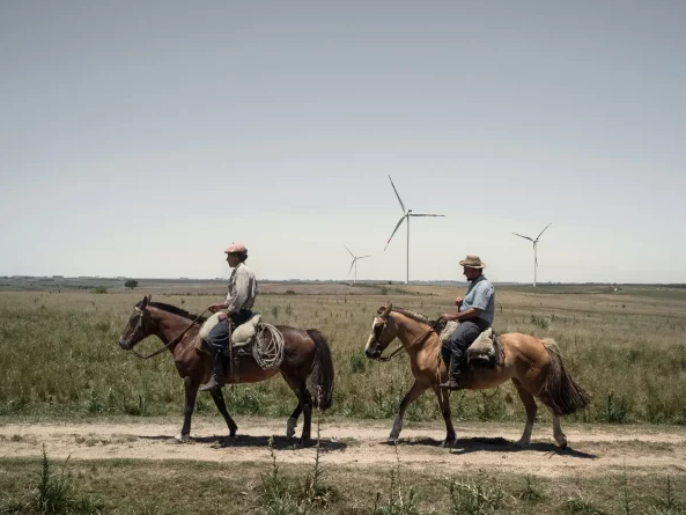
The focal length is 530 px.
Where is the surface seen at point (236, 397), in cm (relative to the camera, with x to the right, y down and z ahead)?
(-261, 347, 1324)

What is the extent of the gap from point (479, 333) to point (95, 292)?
78.4 m

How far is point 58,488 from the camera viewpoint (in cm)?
713

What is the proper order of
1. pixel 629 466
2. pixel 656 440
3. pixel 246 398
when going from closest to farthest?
pixel 629 466 → pixel 656 440 → pixel 246 398

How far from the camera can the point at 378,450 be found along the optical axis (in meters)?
9.16

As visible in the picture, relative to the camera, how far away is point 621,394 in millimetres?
14011

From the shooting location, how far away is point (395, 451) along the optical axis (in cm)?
908

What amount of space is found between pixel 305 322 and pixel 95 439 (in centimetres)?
1971

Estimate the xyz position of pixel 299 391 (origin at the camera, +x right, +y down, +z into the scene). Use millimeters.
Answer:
(-806, 2502, 9905)

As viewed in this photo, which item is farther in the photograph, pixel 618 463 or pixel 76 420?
pixel 76 420

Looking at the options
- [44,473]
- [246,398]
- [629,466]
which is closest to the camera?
[44,473]

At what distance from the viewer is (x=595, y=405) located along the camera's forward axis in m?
13.1

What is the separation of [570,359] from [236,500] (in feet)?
45.0

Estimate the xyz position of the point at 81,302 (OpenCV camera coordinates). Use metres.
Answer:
(-24.35, 4.30, 51.30)

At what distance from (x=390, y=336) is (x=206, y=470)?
13.1ft

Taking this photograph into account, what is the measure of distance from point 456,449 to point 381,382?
5.63 m

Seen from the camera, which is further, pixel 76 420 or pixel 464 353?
pixel 76 420

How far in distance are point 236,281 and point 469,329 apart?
4.23 m

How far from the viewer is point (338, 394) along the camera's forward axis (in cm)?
1394

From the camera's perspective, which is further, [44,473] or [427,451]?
[427,451]

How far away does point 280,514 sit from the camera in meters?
6.79

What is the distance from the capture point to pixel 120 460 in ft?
27.5

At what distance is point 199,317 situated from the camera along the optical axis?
1066 cm
